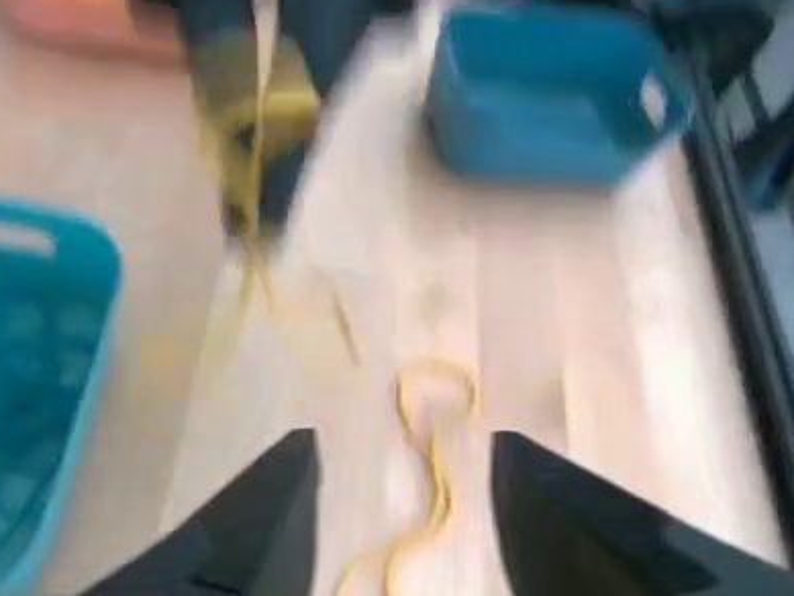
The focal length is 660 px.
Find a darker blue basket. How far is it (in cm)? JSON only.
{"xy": [556, 96], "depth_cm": 46.7}
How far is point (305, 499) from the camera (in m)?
0.083
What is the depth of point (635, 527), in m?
0.073
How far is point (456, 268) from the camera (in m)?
0.379
